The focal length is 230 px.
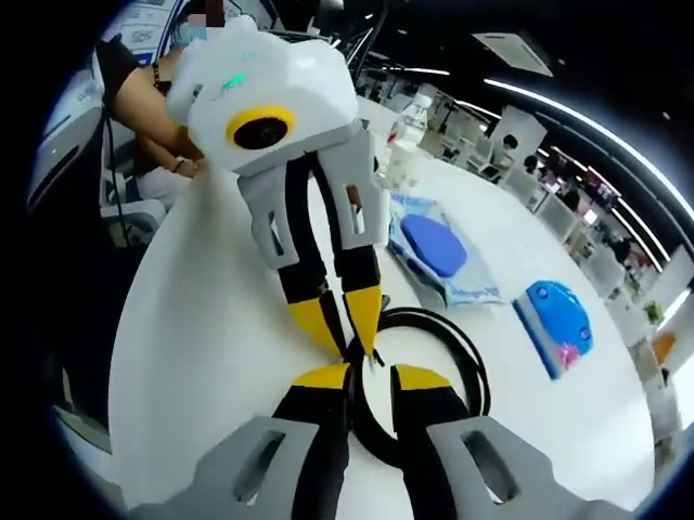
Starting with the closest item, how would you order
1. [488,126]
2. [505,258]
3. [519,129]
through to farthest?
[505,258]
[519,129]
[488,126]

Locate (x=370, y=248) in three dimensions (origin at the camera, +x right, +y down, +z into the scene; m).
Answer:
(0.001, -0.009, 0.126)

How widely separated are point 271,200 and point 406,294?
0.496ft

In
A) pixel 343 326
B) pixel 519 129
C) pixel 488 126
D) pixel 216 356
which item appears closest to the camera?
pixel 216 356

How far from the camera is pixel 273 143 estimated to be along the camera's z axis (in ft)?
0.278

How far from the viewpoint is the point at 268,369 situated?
13.0 cm

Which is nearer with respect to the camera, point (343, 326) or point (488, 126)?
point (343, 326)

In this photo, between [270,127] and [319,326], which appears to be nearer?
[270,127]

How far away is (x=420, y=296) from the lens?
22.8 cm

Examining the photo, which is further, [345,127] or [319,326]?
[319,326]

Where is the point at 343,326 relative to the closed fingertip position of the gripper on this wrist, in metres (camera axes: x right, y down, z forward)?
(-0.031, -0.007, 0.049)

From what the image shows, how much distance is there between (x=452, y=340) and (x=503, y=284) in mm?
178

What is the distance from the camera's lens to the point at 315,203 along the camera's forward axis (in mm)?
283

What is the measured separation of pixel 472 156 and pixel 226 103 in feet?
13.253

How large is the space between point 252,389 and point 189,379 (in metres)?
0.044

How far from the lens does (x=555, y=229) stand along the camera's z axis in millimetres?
1935

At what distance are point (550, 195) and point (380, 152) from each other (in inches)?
106.72

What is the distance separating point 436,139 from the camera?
4391mm

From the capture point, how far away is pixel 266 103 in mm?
60

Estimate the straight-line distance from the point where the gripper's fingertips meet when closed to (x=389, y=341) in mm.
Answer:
52

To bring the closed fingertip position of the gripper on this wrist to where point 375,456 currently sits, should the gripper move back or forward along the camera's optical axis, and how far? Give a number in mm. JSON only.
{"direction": "back", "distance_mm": 21}

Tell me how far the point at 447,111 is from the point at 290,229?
219.27 inches

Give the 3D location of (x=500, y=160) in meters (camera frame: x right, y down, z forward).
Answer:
(2.034, -1.594, 2.871)

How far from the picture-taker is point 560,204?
1906 millimetres

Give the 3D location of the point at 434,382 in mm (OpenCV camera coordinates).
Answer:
(29, 51, 88)

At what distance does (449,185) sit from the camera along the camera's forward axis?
1.874 ft

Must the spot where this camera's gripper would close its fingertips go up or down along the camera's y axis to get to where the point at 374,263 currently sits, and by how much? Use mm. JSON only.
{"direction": "up", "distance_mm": 56}
